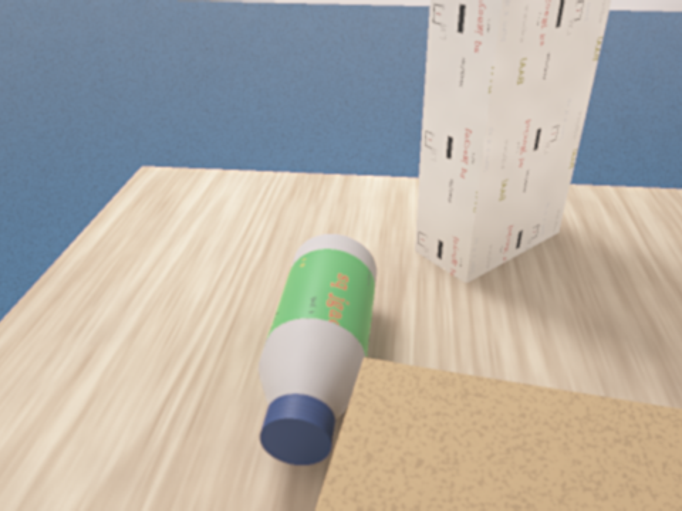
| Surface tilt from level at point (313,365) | 28° |
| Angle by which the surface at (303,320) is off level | 10° |
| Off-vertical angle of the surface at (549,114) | 0° |
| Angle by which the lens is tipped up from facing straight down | 56° |
